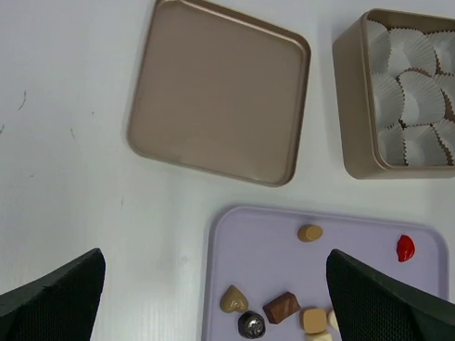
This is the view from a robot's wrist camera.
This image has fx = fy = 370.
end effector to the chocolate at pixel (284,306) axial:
8.8 cm
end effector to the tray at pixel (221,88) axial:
28.1 cm
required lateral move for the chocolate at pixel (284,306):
right
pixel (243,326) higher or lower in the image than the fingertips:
lower
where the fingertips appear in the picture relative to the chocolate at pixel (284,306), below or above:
above
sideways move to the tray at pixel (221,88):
0.3 cm to the right
